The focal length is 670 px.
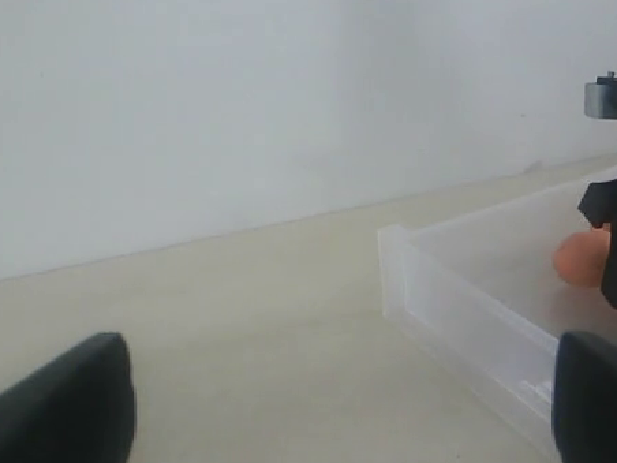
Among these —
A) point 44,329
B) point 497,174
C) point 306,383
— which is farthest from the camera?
point 497,174

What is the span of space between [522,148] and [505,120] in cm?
4.5

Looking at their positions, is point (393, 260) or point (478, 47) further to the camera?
point (478, 47)

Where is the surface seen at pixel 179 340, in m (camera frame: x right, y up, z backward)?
(-0.100, -0.085, -0.533)

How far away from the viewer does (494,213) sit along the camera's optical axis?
506mm

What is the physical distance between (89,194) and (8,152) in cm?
7.7

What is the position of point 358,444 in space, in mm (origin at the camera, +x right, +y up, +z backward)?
(30, -127, -403)

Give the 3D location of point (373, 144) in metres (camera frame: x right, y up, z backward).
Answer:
(0.068, 0.092, -0.701)

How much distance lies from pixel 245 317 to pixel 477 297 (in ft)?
0.726

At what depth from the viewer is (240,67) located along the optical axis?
63.2 cm

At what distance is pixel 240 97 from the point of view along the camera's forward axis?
646 millimetres

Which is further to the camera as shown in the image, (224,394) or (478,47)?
(478,47)

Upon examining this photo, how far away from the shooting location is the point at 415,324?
48.8 cm

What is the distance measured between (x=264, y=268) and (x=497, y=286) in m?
0.226

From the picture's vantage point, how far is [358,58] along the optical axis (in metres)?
0.656

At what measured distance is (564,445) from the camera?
112 millimetres

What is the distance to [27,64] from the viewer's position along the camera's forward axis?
59.0 centimetres

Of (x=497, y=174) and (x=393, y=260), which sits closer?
(x=393, y=260)

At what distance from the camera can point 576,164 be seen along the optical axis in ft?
2.544

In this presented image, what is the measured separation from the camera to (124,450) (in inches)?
4.72

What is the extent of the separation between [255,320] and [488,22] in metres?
0.380

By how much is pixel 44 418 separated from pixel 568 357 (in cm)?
8.0

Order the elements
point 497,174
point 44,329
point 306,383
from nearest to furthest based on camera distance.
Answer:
point 306,383
point 44,329
point 497,174
